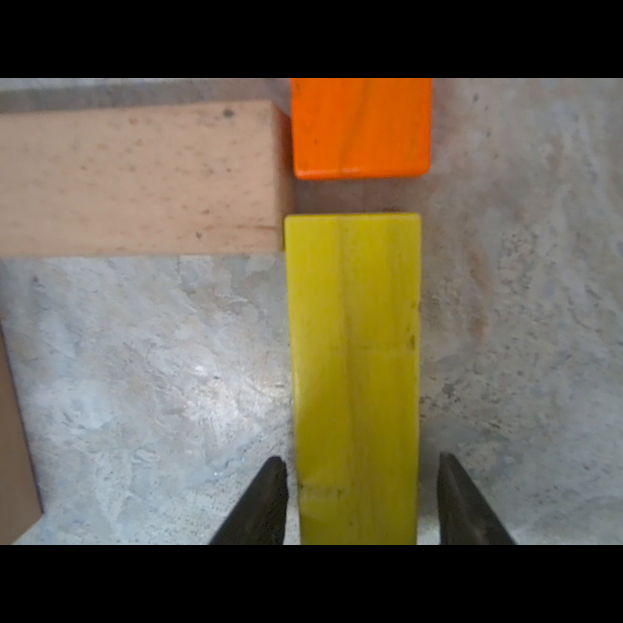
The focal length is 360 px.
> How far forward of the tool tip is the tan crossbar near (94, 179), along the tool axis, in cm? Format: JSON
{"value_cm": 1.6}
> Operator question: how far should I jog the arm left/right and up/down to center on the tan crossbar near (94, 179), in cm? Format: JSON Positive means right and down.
{"right_cm": -5.9, "down_cm": -6.9}
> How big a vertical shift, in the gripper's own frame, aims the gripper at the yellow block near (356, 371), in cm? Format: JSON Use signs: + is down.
{"down_cm": -3.3}
